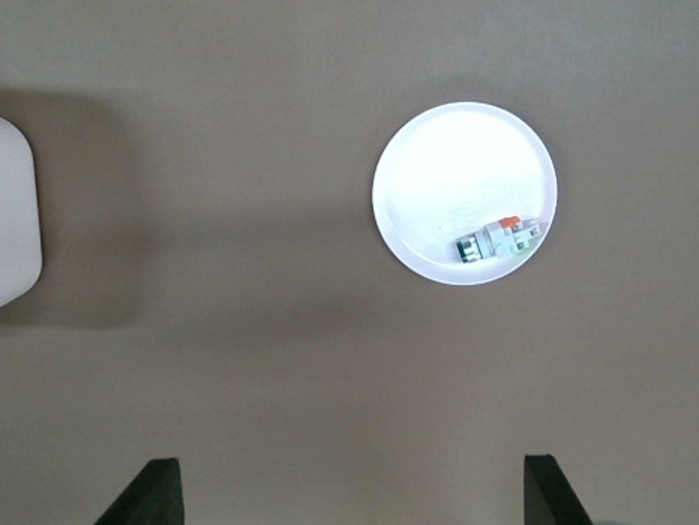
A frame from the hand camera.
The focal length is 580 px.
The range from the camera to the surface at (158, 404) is 69 centimeters.
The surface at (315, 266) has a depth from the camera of 63 centimeters.
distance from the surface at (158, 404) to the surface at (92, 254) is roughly 19 centimeters
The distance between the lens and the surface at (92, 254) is 66 centimeters.
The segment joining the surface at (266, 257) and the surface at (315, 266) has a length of 5 centimeters.
